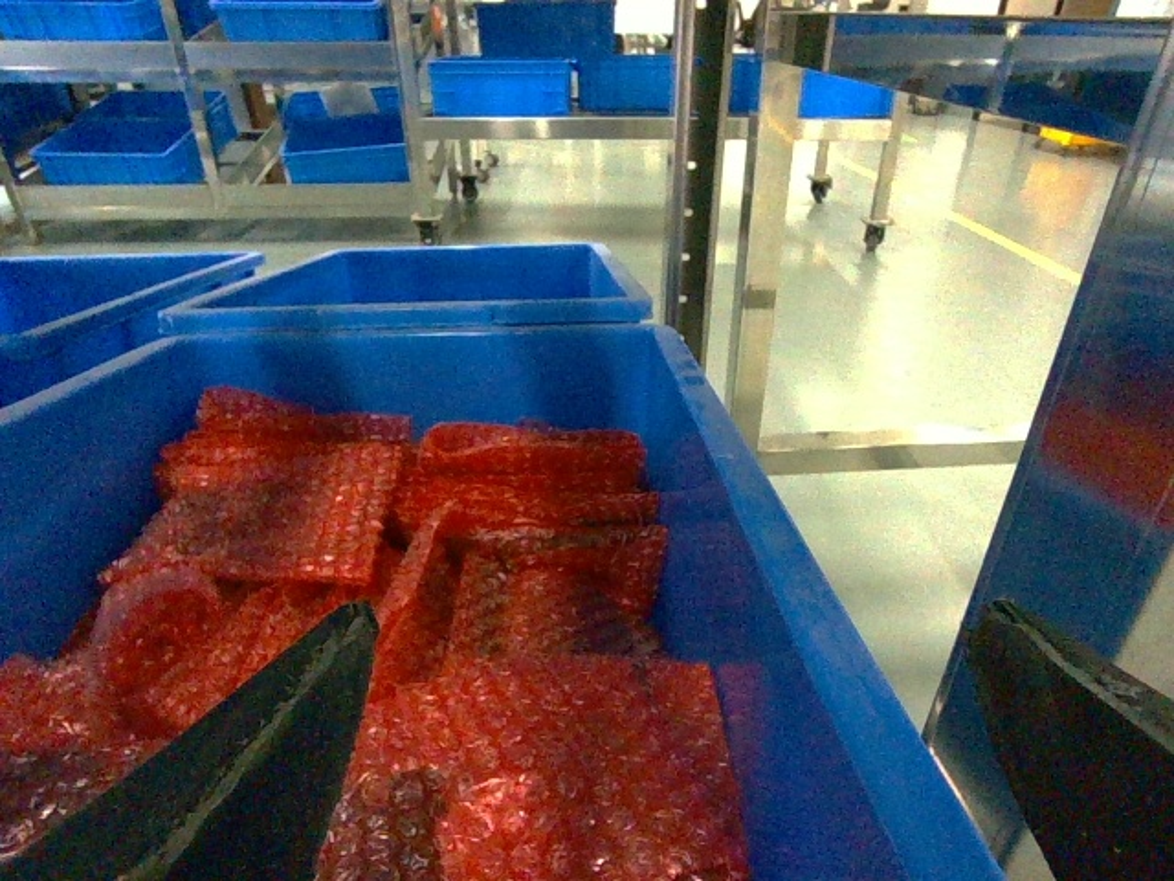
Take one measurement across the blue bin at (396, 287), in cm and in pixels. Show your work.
Physical size ≈ 34.7 cm
Edges: (212, 292), (636, 282)
Size in pixels = √((636 − 212)² + (292 − 282)²) = 424 px
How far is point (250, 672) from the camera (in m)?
0.29
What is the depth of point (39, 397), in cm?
37.2
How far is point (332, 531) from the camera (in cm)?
37.9
